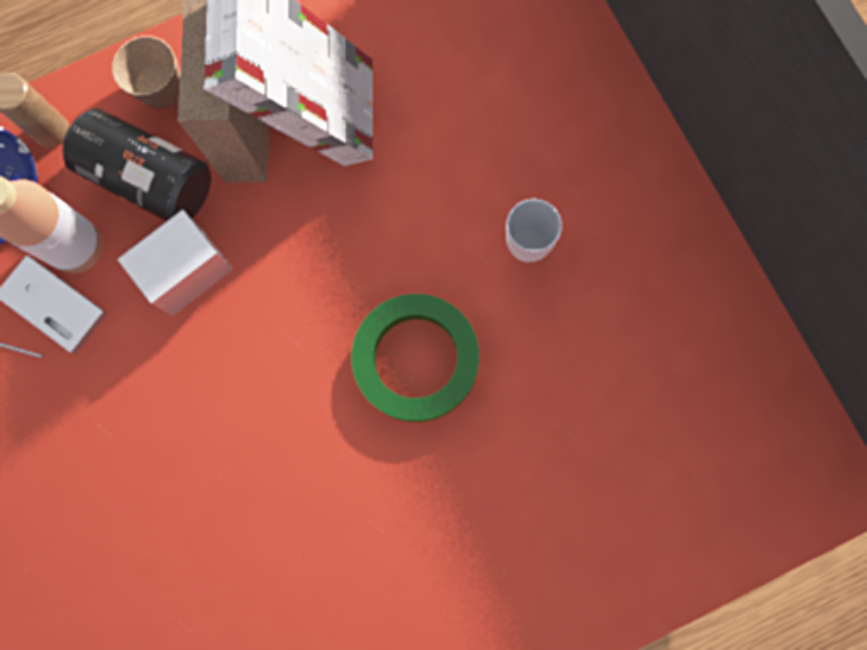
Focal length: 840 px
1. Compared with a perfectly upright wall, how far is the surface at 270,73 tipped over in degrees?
28
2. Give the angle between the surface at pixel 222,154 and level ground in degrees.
90
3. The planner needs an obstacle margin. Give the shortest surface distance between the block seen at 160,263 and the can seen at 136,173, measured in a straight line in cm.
0.5
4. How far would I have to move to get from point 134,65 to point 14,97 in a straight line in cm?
12.2
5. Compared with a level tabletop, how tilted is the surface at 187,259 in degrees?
1
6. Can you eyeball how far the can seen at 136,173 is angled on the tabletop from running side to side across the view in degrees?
28
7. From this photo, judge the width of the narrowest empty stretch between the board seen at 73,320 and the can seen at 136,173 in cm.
9.0
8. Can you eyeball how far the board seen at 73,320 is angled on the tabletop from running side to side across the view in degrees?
35
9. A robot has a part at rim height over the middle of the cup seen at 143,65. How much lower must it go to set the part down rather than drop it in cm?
3.9
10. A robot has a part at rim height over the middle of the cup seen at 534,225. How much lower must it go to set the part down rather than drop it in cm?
6.0
